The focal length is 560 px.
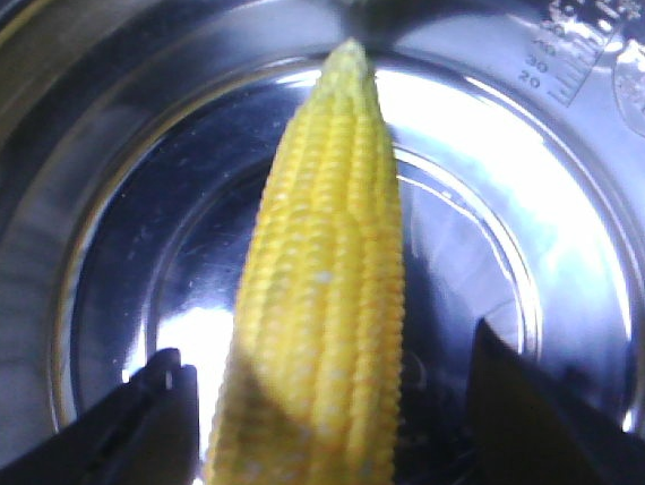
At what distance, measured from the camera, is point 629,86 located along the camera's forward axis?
0.140m

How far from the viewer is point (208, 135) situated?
187 millimetres

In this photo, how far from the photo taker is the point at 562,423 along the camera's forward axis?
3.17 inches

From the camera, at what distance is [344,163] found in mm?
122

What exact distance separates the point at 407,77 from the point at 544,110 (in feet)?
0.142

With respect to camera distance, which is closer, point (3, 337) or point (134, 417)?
point (134, 417)

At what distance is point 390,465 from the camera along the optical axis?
0.352ft

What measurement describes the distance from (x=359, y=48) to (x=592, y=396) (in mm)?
117

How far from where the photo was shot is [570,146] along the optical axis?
0.539ft

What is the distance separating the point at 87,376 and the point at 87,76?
0.303 ft

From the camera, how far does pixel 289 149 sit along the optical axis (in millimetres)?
129

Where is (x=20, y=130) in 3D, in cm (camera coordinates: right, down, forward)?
(-8.5, -3.2, 15.8)

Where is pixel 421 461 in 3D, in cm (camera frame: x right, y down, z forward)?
(2.9, 6.5, 16.7)

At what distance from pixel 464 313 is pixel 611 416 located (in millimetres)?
48

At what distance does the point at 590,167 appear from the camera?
0.162 meters

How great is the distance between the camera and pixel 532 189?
0.568ft

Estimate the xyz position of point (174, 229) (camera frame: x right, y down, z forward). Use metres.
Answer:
(-0.049, -0.004, 0.185)

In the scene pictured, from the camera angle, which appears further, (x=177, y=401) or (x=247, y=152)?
(x=247, y=152)

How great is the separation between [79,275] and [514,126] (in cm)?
14.6

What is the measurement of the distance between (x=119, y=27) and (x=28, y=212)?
2.44 inches

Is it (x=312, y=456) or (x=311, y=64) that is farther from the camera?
(x=311, y=64)
